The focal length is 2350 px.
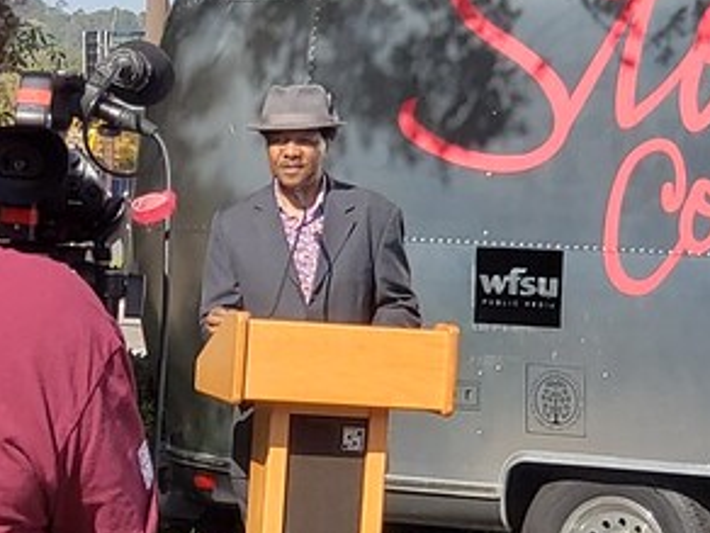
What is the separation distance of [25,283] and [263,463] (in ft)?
10.7

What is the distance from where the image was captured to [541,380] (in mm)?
8957

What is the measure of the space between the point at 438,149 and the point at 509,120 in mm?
316

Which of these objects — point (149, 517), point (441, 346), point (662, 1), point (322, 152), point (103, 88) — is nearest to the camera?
point (149, 517)

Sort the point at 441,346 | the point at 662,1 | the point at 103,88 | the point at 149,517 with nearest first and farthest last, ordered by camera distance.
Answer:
the point at 149,517 → the point at 441,346 → the point at 103,88 → the point at 662,1

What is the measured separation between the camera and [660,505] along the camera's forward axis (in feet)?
29.0

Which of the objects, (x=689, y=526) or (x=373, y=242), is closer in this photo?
(x=373, y=242)

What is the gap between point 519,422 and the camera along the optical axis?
9.01m

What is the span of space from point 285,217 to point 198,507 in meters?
2.91

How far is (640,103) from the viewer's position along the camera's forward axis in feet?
29.1

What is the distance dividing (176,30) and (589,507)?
2.76 metres

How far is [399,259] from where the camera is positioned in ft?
24.2

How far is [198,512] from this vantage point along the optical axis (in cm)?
1015

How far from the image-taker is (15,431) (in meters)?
2.32

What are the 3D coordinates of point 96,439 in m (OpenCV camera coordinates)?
(-0.26, 0.17, 2.37)

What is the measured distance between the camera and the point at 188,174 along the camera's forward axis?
9.80 m

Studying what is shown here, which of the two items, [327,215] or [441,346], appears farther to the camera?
[327,215]

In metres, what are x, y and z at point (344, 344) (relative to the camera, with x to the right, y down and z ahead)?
(-0.02, 0.18, 5.38)

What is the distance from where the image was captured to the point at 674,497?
8821 mm

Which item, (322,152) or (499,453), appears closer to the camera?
(322,152)

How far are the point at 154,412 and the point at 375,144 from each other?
5.71 feet

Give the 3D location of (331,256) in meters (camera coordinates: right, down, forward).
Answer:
(-0.07, -0.03, 7.29)

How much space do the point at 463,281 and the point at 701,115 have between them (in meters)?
1.13
